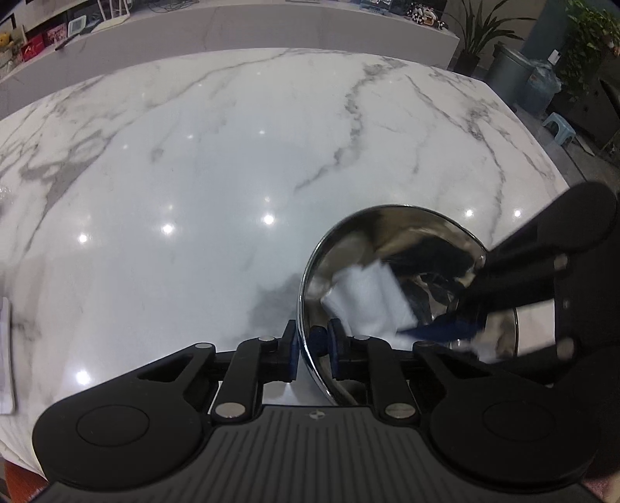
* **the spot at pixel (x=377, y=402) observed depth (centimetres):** 6
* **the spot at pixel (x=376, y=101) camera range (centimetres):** 35
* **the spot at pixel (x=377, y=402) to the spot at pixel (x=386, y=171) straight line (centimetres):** 26
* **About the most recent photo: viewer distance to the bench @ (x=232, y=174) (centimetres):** 25
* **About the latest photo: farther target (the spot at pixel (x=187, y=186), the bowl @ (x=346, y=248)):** spot at pixel (x=187, y=186)
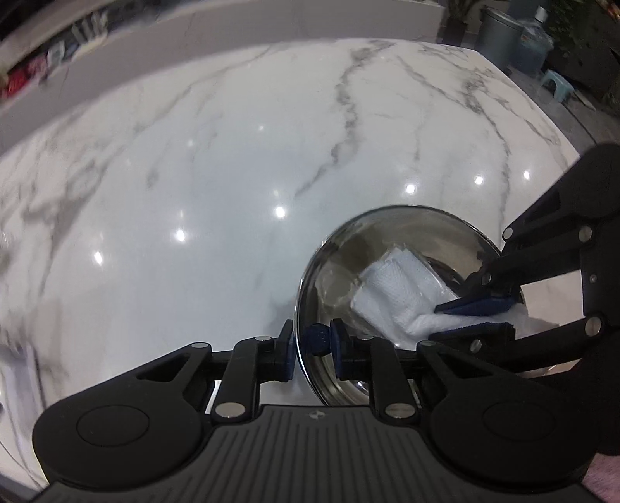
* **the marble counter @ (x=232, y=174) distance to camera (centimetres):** 26
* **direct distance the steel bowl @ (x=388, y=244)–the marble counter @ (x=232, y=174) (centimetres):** 16
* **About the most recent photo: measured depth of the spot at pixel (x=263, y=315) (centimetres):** 20
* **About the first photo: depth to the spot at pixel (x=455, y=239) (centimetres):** 17
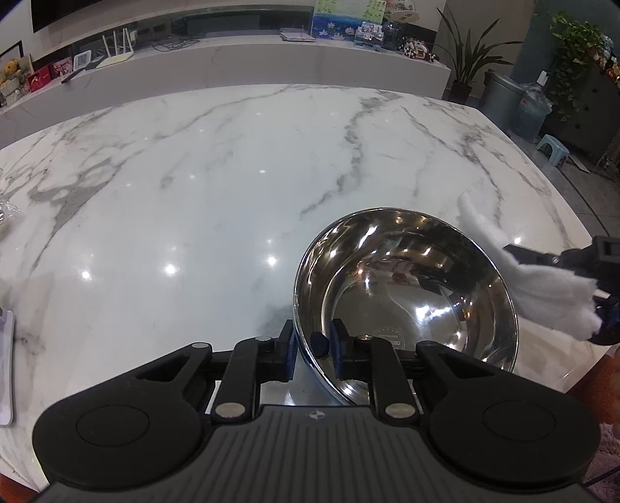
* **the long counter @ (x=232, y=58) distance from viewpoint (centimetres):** 109
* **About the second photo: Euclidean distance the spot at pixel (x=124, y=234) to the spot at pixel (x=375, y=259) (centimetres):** 22
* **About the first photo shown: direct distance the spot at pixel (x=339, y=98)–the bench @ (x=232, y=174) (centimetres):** 19
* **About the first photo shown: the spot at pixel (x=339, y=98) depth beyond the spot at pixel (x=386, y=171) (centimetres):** 6
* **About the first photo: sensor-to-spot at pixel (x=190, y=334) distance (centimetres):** 18
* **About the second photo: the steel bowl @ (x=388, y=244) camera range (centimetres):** 18
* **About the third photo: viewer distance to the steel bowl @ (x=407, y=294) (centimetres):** 17
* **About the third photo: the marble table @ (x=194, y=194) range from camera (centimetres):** 27
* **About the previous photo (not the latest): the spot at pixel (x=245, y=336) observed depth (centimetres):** 19
